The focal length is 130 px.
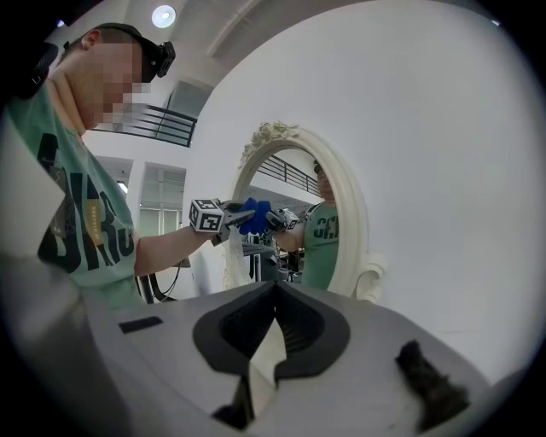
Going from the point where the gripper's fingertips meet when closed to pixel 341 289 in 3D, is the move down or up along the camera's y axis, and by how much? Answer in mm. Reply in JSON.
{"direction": "down", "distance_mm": 86}

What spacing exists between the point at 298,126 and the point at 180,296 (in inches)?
42.28

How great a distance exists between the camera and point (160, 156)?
1816 mm

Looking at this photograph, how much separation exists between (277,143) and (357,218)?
32.9cm

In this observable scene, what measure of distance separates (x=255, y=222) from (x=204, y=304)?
1.284 feet

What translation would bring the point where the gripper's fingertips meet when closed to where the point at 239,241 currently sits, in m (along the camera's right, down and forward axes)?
(-0.156, 0.053, 0.464)

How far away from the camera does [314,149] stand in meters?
0.276

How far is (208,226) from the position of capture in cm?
32.4

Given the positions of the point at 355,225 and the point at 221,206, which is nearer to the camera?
the point at 355,225

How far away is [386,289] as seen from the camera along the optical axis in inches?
7.21

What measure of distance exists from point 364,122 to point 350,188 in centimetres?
16.5

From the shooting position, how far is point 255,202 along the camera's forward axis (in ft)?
1.417

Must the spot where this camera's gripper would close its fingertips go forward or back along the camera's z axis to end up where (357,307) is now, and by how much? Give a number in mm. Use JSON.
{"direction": "back", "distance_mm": 48}

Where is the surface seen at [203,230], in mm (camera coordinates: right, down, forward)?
(-193, 32, 321)

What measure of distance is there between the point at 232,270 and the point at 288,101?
70.9 cm

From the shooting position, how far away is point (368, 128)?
20.7 cm

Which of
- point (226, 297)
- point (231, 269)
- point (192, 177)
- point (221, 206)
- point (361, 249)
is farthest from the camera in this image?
point (192, 177)

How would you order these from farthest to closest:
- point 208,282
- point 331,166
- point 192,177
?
point 192,177 → point 208,282 → point 331,166

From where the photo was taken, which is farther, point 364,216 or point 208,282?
point 208,282

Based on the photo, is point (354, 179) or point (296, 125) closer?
point (354, 179)

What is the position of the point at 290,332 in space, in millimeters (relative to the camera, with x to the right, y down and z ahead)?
(12, 88, 80)

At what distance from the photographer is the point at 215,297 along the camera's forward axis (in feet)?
0.235

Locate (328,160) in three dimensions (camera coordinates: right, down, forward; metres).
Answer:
(0.115, -0.124, 0.251)

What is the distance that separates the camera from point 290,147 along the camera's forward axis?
36.8 cm

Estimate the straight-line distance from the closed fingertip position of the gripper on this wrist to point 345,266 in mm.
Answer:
182

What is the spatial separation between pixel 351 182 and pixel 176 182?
361.3cm

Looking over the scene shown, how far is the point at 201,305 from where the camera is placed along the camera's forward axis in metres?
0.061
